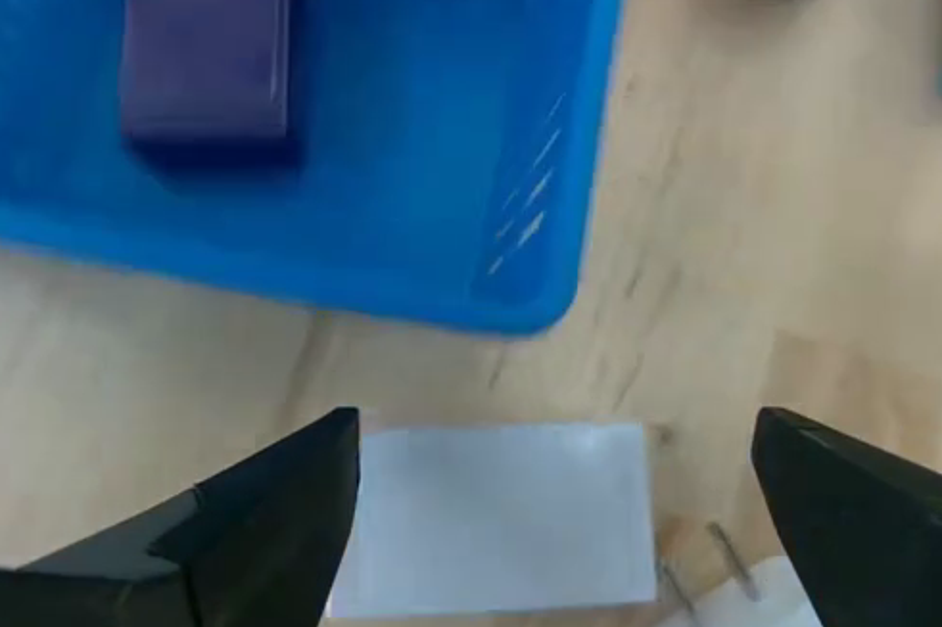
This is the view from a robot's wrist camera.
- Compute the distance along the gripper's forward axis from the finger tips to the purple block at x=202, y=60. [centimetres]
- 4.3 centimetres more.
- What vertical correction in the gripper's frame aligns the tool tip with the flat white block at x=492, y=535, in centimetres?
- Move 3.2 centimetres down.
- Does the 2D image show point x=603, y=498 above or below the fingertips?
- Point x=603, y=498 appears below the fingertips in the 2D image.
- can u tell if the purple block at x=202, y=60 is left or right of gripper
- I'd say left.
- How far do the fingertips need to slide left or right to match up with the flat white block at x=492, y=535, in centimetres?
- It comes to 1.3 centimetres left.
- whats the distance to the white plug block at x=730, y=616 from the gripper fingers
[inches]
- It measures 2.1 inches.
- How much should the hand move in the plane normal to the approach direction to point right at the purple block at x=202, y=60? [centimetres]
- The gripper should go 7.4 centimetres left and 6.3 centimetres up.
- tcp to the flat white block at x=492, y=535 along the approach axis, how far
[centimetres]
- I'd say 1.2 centimetres.
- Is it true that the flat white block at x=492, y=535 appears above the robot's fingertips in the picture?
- No.
